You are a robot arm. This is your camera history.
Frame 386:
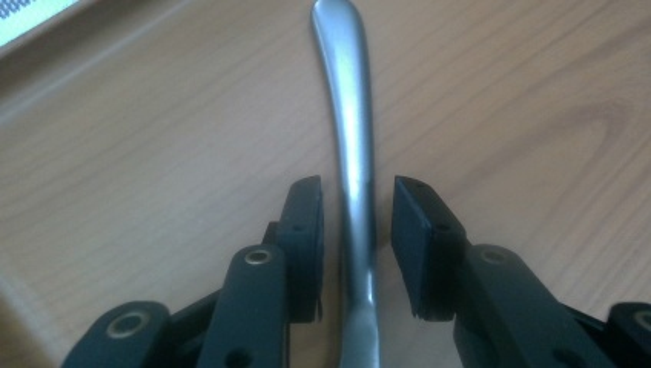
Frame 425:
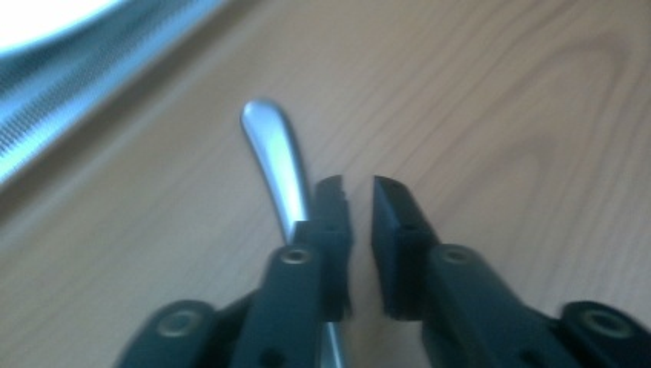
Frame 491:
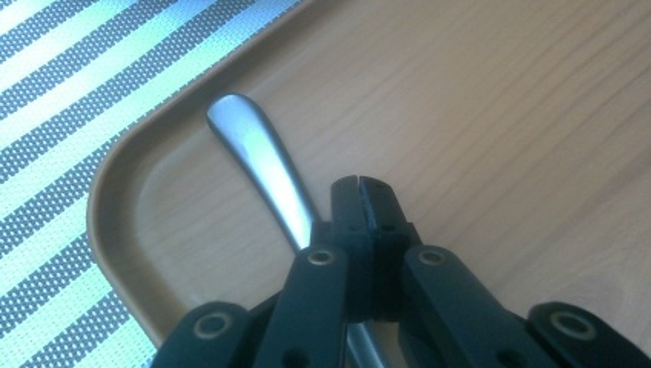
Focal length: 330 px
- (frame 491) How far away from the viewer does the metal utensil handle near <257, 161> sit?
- 10.7 cm
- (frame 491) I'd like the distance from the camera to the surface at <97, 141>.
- 12.3 cm
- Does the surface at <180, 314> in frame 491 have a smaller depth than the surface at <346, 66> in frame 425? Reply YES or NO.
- YES
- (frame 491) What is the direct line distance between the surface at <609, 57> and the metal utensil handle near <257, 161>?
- 14.2 cm
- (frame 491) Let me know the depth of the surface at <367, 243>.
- 7.6 cm
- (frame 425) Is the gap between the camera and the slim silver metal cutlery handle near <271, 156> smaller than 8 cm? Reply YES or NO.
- NO
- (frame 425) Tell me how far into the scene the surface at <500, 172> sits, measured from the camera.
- 13.4 cm
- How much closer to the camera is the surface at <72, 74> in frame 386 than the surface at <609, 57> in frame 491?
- 2.0 cm
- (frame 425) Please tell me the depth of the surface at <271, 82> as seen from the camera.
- 14.1 cm
